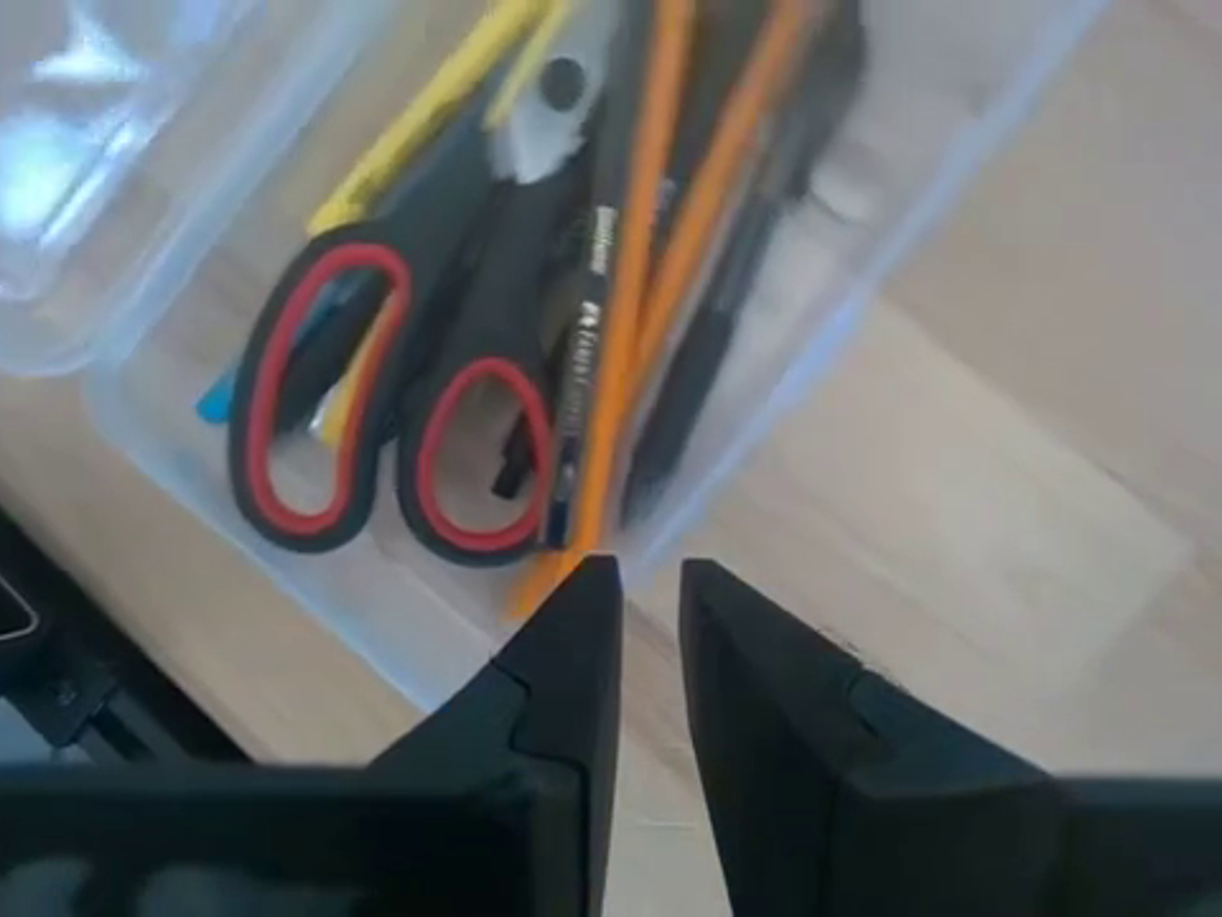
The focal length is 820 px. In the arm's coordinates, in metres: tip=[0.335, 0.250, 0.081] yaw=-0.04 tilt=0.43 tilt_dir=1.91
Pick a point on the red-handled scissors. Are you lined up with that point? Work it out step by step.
Red-handled scissors: pixel (484, 207)
Going straight down, the gripper lands at: (679, 549)
Offset right in the image: about -0.044 m
Offset up in the image: about 0.080 m
Image right, in the arm's axes = (cos(yaw), sin(yaw)) = (cos(-0.04), sin(-0.04)) = (0.999, -0.040)
Image up, in the arm's axes = (-sin(yaw), cos(yaw)) = (0.040, 0.999)
Move = offset right * image right + offset up * image up = -0.044 * (0.999, -0.040) + 0.080 * (0.040, 0.999) = (-0.041, 0.082) m
Goal = tip + move = (0.335, 0.250) + (-0.041, 0.082) = (0.294, 0.332) m
Length of the move = sqrt((-0.041)^2 + 0.082^2) = 0.092 m
Lined up (within 0.02 m)? 0.092 >= 0.02, so no
